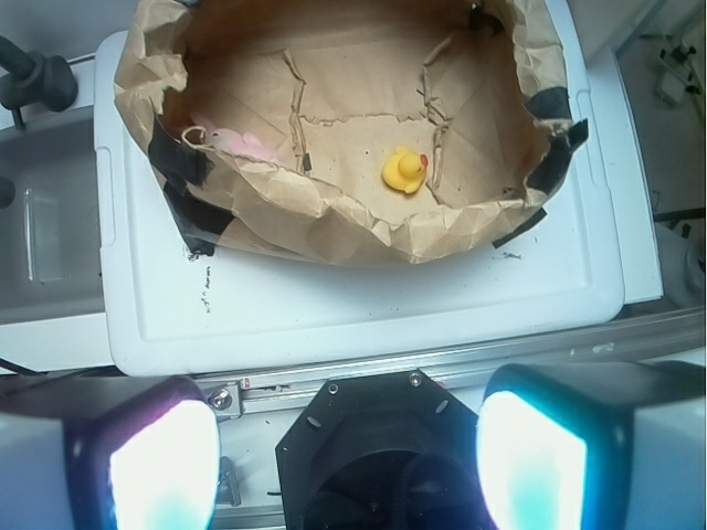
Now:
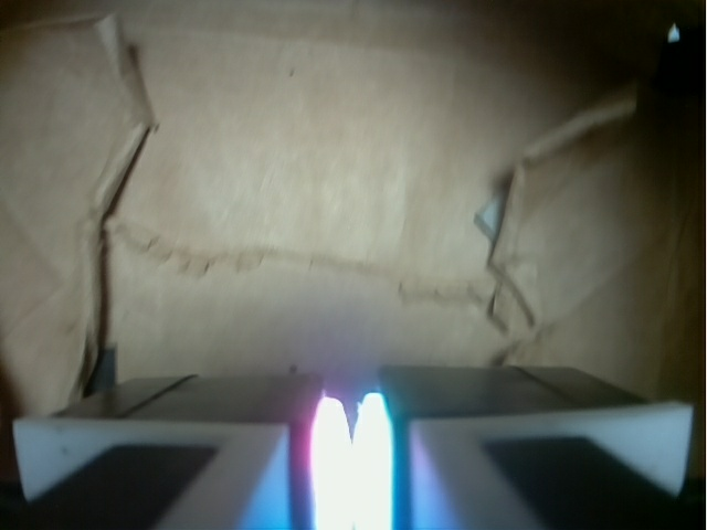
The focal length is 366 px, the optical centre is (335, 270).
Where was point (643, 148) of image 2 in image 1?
[470, 53]
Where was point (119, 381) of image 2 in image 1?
[312, 164]
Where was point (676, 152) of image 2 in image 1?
[482, 50]
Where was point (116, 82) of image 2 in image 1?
[288, 70]
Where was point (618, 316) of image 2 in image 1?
[474, 110]
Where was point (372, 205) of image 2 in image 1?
[381, 93]
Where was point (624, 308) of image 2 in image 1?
[476, 107]
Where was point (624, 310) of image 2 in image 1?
[476, 108]
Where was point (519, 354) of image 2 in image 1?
[442, 130]
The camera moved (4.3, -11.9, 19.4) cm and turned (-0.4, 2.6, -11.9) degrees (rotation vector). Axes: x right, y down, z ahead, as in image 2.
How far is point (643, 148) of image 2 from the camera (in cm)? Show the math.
In image 1: (470, 53)
Lens distortion: too large to triangulate
Estimated depth ~ 9.5 cm
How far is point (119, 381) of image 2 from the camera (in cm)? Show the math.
In image 1: (312, 164)
Lens distortion: too large to triangulate
Estimated depth ~ 9.4 cm
